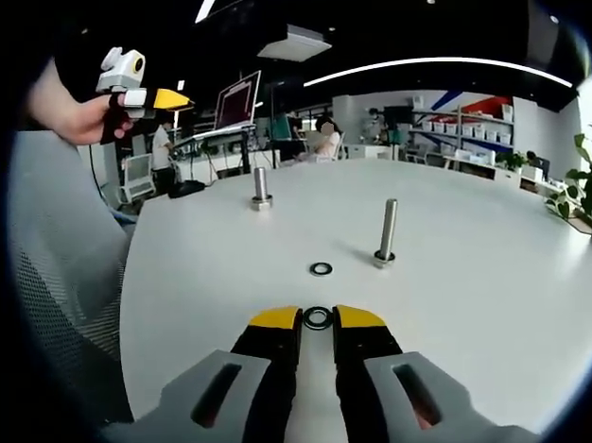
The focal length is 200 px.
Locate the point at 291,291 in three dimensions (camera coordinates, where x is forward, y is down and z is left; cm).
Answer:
(14.0, 5.1, 0.4)

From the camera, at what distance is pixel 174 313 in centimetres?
11.5

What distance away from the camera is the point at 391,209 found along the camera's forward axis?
0.14m

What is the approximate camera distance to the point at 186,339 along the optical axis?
0.314 feet

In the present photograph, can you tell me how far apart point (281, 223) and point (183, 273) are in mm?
136

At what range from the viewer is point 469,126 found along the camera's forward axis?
110.46 inches

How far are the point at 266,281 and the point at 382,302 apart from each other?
0.09 meters

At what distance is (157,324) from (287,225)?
0.18 meters

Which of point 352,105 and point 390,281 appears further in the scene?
point 352,105

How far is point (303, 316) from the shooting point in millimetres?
115

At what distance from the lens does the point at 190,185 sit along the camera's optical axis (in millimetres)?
472

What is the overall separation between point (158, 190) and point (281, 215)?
326.1 cm

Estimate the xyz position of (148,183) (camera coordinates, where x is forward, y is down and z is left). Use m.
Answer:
(2.210, -0.513, 2.073)

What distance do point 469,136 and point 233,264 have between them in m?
5.08

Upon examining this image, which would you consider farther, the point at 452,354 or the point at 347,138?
the point at 347,138

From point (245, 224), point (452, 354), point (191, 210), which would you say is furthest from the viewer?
point (191, 210)

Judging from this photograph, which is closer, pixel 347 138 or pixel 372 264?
pixel 372 264

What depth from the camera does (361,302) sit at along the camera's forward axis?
122 mm

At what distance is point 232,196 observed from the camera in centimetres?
40.1

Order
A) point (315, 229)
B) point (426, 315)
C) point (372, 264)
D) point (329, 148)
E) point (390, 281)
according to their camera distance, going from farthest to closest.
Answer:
point (329, 148) > point (315, 229) > point (372, 264) > point (390, 281) > point (426, 315)

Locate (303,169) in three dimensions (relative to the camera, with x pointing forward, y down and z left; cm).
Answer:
(68.6, -18.2, -2.4)

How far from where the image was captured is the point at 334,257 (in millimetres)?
176

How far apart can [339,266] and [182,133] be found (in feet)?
19.05
